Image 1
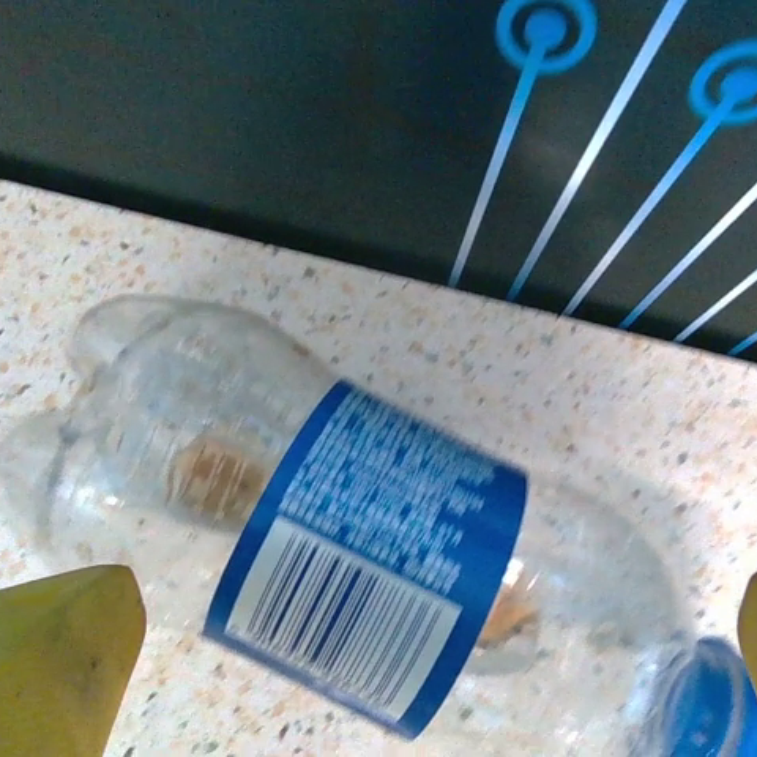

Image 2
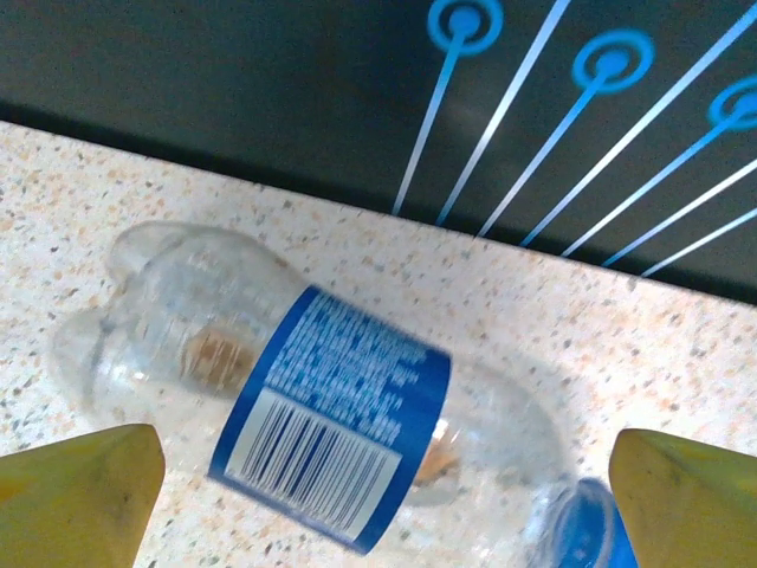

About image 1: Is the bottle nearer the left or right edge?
left
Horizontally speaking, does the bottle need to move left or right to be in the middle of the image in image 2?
right
